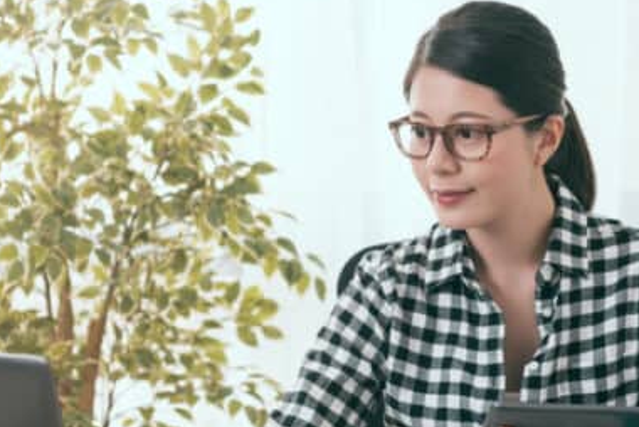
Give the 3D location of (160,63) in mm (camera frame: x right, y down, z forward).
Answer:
(-337, -319, 3008)

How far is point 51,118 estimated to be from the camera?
2.45 metres

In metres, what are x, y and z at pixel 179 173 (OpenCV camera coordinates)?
(-0.24, -0.07, 2.38)

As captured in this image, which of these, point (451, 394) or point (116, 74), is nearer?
point (451, 394)

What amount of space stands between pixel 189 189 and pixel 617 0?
3.41ft

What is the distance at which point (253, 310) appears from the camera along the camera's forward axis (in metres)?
2.47

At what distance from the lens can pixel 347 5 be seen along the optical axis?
2.99 meters

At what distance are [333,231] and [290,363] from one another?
12.0 inches

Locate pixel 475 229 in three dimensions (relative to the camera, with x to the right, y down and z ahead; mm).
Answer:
(212, 22, 1897)

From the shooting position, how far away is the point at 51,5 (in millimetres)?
2422

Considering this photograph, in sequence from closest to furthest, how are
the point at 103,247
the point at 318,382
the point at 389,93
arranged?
the point at 318,382 < the point at 103,247 < the point at 389,93

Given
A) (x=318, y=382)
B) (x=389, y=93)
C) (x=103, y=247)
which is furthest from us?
(x=389, y=93)

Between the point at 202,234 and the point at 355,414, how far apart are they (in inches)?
26.3

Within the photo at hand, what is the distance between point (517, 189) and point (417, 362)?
267mm

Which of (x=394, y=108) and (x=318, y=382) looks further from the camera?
(x=394, y=108)

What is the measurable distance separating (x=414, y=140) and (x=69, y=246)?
0.70 m

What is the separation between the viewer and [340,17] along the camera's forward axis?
9.81 ft

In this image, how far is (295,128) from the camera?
302 centimetres

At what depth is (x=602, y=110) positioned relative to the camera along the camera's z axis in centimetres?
288

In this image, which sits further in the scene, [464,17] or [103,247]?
[103,247]

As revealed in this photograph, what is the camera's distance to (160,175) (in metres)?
2.40

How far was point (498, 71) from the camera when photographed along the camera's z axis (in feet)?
5.97

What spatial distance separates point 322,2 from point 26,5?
2.52 feet
